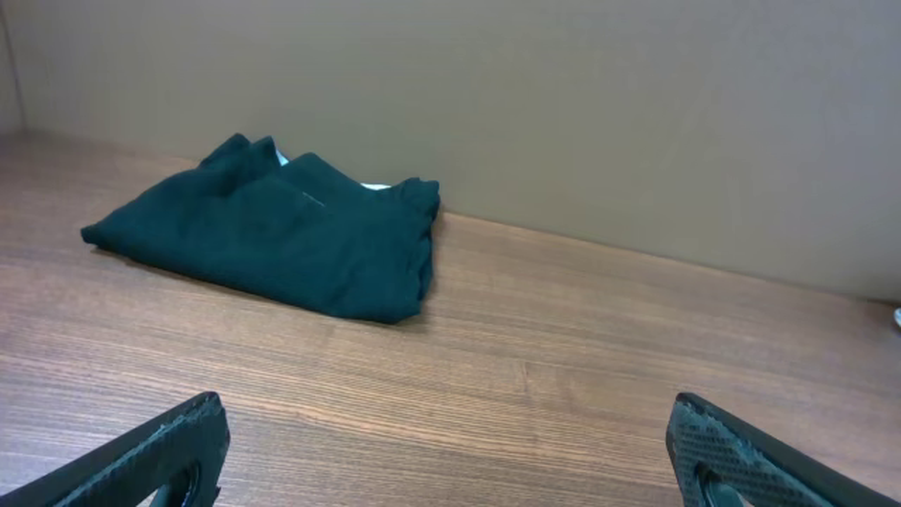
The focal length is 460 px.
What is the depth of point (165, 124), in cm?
58.4
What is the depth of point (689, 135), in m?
0.573
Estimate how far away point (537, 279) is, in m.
0.523
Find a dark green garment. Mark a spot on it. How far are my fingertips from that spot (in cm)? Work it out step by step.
Where the fingertips would meet: pixel (446, 416), depth: about 9.5 cm
Dark green garment: pixel (276, 231), depth: about 43.1 cm
Forward = object depth - fingertip depth = 43.1 - 9.5 = 33.6 cm
Right of the fingertips: about -16.4 cm
Down from the fingertips: about -5.6 cm
Total distance = sqrt(forward^2 + right^2 + down^2) = sqrt(33.6^2 + (-16.4)^2 + (-5.6)^2) = 37.8 cm
